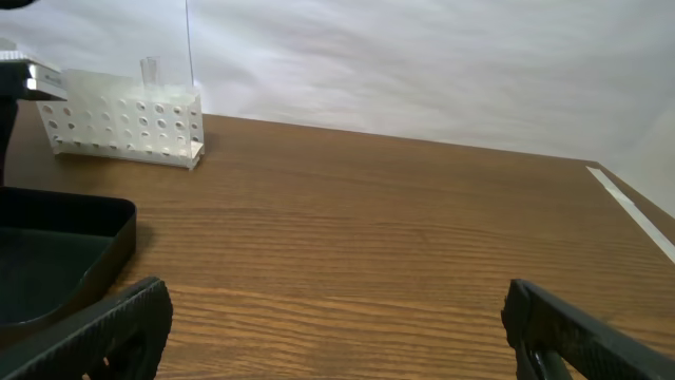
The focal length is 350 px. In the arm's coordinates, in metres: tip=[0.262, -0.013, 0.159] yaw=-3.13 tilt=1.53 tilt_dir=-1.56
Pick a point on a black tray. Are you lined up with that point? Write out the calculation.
Black tray: at (55, 251)
Going straight down, the gripper lands: below the picture
Gap right in the picture ~ -0.236 m
Gap up in the picture ~ 0.163 m
Picture right, in the arm's axes = (cos(yaw), sin(yaw)) = (cos(-3.13), sin(-3.13)) = (-1.000, -0.012)
Picture up, in the arm's axes = (-sin(yaw), cos(yaw)) = (0.012, -1.000)
Move = gap right * picture right + gap up * picture up = -0.236 * (-1.000, -0.012) + 0.163 * (0.012, -1.000) = (0.238, -0.160) m
New position = tip + move = (0.262, -0.013) + (0.238, -0.160) = (0.500, -0.173) m
Distance to move = sqrt(0.238**2 + (-0.160)**2) = 0.287 m
Lined up (within 0.02 m)? 0.287 >= 0.02, so no
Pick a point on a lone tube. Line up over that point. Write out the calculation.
Lone tube: at (150, 70)
Going straight down, the gripper lands: below the picture
Gap right in the picture ~ -0.234 m
Gap up in the picture ~ 0.367 m
Picture right, in the arm's axes = (cos(yaw), sin(yaw)) = (cos(-3.13), sin(-3.13)) = (-1.000, -0.012)
Picture up, in the arm's axes = (-sin(yaw), cos(yaw)) = (0.012, -1.000)
Move = gap right * picture right + gap up * picture up = -0.234 * (-1.000, -0.012) + 0.367 * (0.012, -1.000) = (0.238, -0.364) m
New position = tip + move = (0.262, -0.013) + (0.238, -0.364) = (0.500, -0.377) m
Distance to move = sqrt(0.238**2 + (-0.364)**2) = 0.435 m
Lined up to begin with (within 0.02 m)? 0.435 >= 0.02, so no
